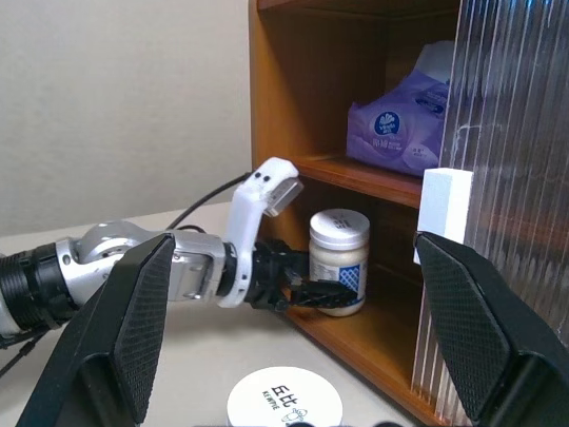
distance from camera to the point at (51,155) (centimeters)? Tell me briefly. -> Around 83 centimetres.
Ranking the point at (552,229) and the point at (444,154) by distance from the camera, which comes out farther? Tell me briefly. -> Looks like the point at (444,154).
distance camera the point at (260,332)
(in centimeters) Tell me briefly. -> Estimated at 41 centimetres.
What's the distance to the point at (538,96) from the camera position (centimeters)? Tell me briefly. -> Roughly 20 centimetres from the viewpoint.
